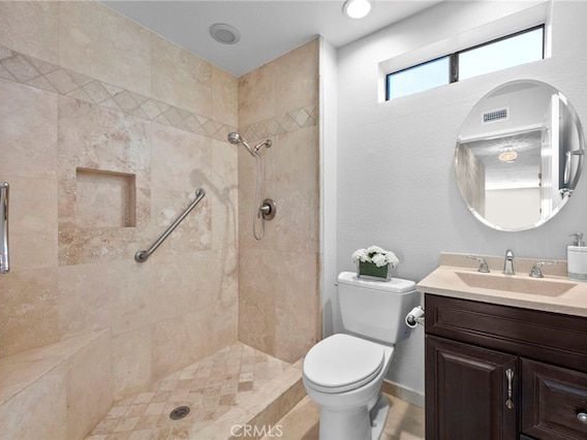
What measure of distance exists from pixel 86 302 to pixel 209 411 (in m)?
0.93

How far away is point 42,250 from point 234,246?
3.94 ft

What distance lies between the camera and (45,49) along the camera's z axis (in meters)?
1.47

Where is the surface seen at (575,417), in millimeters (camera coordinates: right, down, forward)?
(898, 630, 823)

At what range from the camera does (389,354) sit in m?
1.43

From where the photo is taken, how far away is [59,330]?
1.50m

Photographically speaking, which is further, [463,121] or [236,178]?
[236,178]

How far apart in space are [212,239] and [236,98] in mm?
1230

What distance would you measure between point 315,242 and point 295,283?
0.36 meters

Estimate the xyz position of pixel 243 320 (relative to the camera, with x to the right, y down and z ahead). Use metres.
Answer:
(-0.43, 0.87, 2.36)

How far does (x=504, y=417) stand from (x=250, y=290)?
1.77 metres

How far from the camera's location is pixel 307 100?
6.37 feet

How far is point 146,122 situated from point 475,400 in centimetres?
228

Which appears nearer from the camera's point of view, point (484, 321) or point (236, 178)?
point (484, 321)

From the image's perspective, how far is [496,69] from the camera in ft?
4.72

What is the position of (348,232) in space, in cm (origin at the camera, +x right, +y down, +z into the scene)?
(40, 9, 193)

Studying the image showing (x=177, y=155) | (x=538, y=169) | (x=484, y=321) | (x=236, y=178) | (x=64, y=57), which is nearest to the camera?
(x=484, y=321)

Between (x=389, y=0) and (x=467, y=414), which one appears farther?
(x=389, y=0)

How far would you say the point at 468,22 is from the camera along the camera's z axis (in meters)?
1.46

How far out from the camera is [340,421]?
1.27 meters

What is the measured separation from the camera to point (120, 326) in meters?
1.72

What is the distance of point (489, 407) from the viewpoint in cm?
97

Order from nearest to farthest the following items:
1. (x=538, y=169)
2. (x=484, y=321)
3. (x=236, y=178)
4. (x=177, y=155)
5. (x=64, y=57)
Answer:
(x=484, y=321)
(x=538, y=169)
(x=64, y=57)
(x=177, y=155)
(x=236, y=178)
